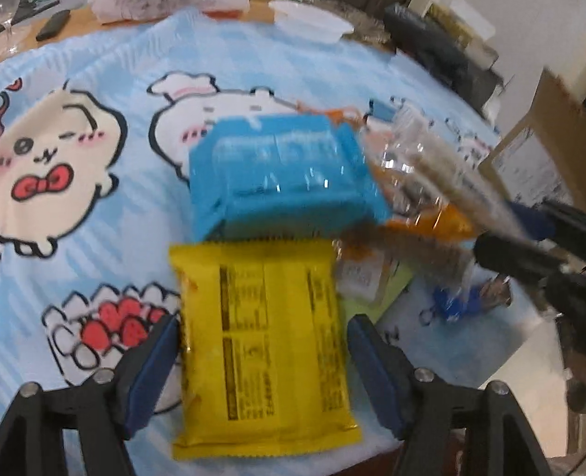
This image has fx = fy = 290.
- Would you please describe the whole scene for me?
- A robot gripper with dark fingers is positioned over a surface covered with a light blue cartoon-print cloth. Several colourful wrapped packets are gathered in a loose pile in the middle. Other items, including a brown cardboard piece, can be seen around the edges.
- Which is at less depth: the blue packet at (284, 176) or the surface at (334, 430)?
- The surface at (334, 430)
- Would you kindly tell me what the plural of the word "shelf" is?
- Shelves
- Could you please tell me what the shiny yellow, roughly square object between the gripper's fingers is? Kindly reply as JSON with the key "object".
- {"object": "wrapped packet"}
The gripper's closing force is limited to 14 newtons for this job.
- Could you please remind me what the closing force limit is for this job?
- The closing force limit is 14 newtons.
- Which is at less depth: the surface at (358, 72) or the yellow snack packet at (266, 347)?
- The yellow snack packet at (266, 347)
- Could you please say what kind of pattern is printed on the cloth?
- The cloth is printed with white cartoon animal characters and red bows on a light blue background.
